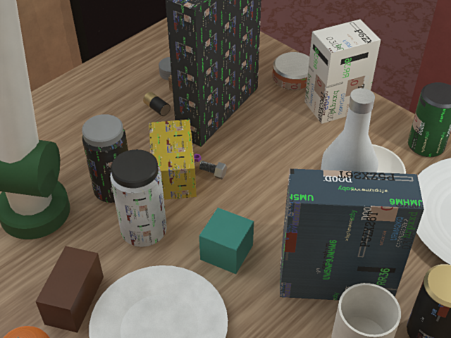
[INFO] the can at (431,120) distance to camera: 110.3 centimeters
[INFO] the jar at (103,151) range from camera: 100.2 centimeters
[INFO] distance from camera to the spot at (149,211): 97.0 centimeters
